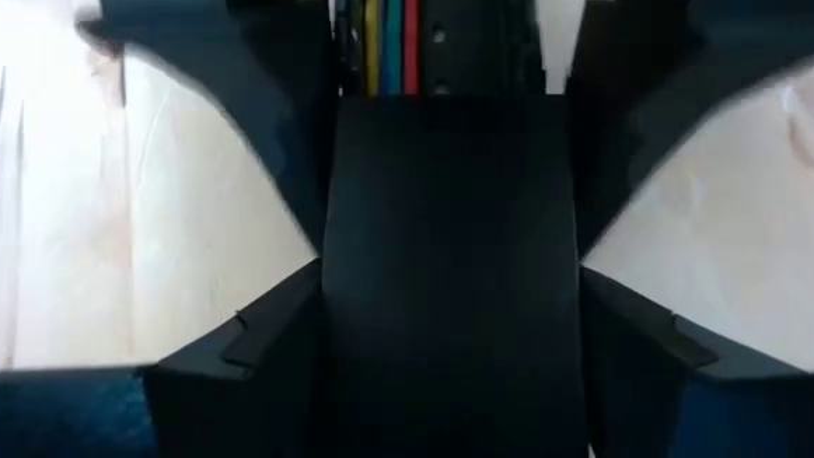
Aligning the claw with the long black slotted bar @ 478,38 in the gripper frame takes 0.8 cm to the right and 5.5 cm up.
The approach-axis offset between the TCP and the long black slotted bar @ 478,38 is 2.1 cm.
